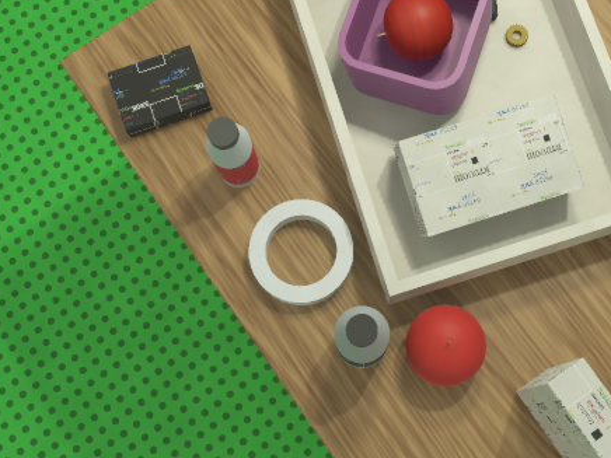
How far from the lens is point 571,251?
1.087 metres

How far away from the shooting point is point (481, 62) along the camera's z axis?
3.709 feet

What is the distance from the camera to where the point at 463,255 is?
1.090 m

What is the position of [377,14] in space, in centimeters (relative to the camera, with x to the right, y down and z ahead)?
(8.2, -24.3, 113.8)

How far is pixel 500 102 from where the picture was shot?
112.0 cm

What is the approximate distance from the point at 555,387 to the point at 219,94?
502mm

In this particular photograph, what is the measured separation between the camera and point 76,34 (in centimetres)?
187.9

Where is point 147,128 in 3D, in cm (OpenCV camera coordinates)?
(-17.3, -11.1, 112.5)

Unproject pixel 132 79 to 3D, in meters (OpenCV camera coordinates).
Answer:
(-0.190, -0.165, 1.122)

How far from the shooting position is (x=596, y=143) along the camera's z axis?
110.5cm

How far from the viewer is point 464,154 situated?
1.033 m

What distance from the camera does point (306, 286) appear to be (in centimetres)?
107.3

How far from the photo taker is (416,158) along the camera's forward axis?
1033mm
